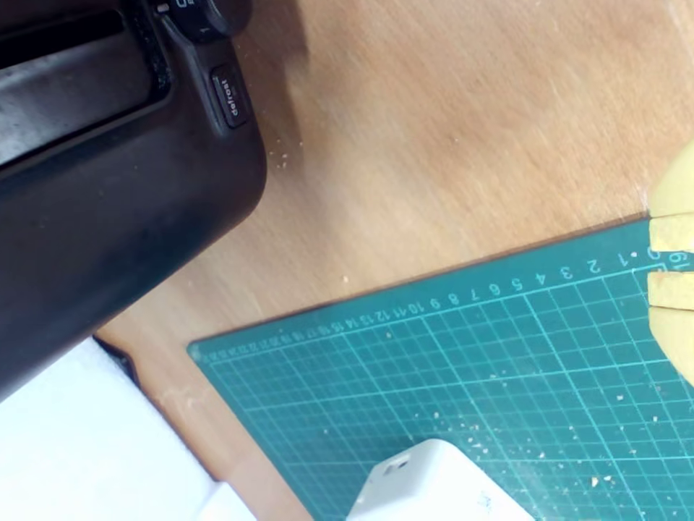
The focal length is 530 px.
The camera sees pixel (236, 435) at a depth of 58.3 cm.
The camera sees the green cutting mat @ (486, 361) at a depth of 35.6 cm.
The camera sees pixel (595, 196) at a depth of 27.0 cm.
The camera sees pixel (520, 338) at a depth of 33.4 cm.
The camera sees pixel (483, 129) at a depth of 28.0 cm.
